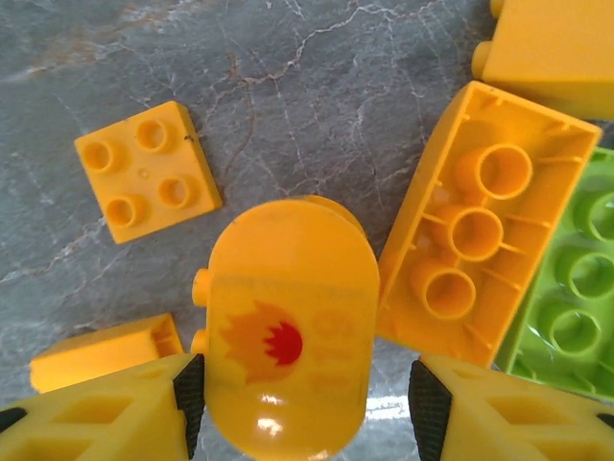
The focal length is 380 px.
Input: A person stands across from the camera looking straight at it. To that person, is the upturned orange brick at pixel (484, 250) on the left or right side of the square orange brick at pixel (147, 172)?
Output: left
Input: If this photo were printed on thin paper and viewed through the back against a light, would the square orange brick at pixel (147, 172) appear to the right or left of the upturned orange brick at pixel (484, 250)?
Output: right
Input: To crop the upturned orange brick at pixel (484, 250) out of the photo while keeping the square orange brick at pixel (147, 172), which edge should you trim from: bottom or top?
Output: bottom
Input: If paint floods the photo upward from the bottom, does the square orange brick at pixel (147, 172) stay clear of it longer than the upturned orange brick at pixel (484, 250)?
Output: yes
